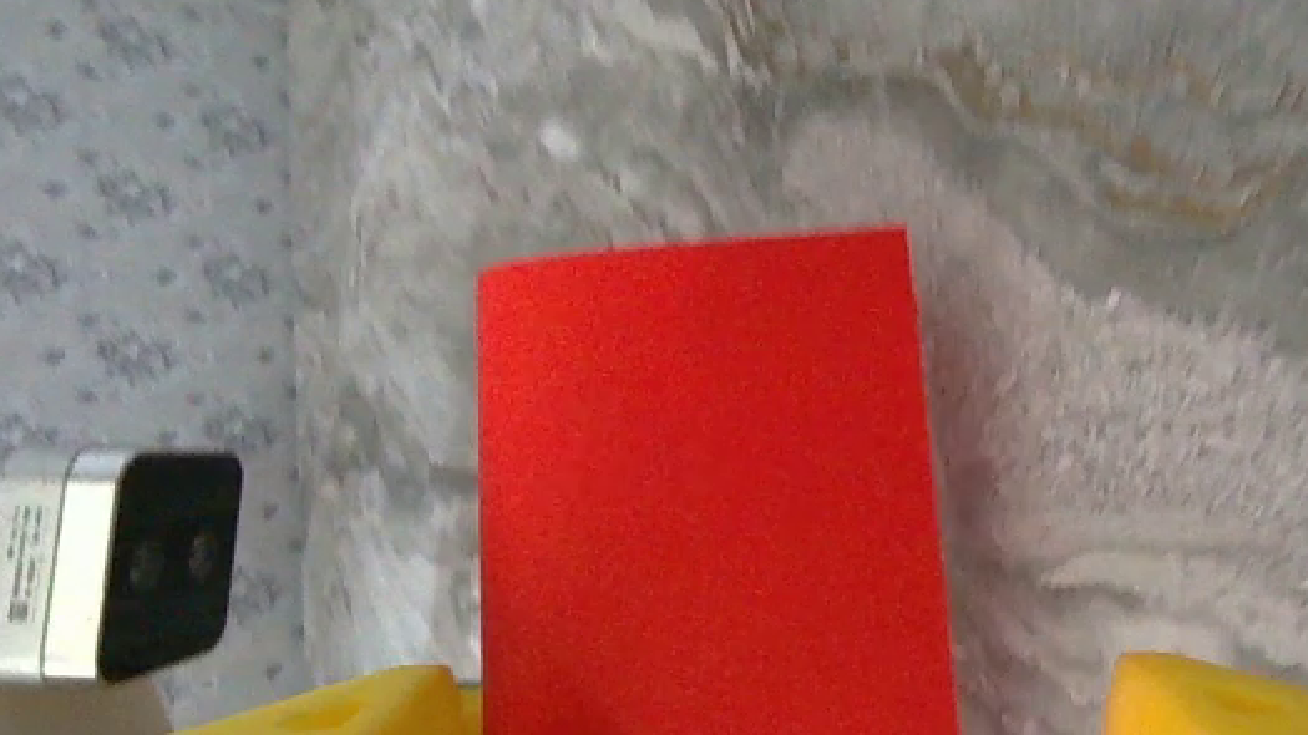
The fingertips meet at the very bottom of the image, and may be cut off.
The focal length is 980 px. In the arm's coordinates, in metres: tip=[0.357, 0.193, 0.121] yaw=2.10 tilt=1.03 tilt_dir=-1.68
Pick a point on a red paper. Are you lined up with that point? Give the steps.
Red paper: at (711, 561)
Where the gripper would land if lowered vertically: (1296, 588)
Error right in the picture: about -0.080 m
Error up in the picture: about 0.003 m
Picture right, in the arm's axes = (cos(yaw), sin(yaw)) = (cos(2.10), sin(2.10)) = (-0.505, 0.863)
Picture up, in the arm's axes = (-sin(yaw), cos(yaw)) = (-0.863, -0.505)
Move = error right * picture right + error up * picture up = -0.080 * (-0.505, 0.863) + 0.003 * (-0.863, -0.505) = (0.038, -0.071) m
Target = tip + move = (0.357, 0.193) + (0.038, -0.071) = (0.395, 0.122) m
Length of the move = sqrt(0.038^2 + (-0.071)^2) = 0.081 m
Lined up (within 0.02 m)? 0.081 >= 0.02, so no
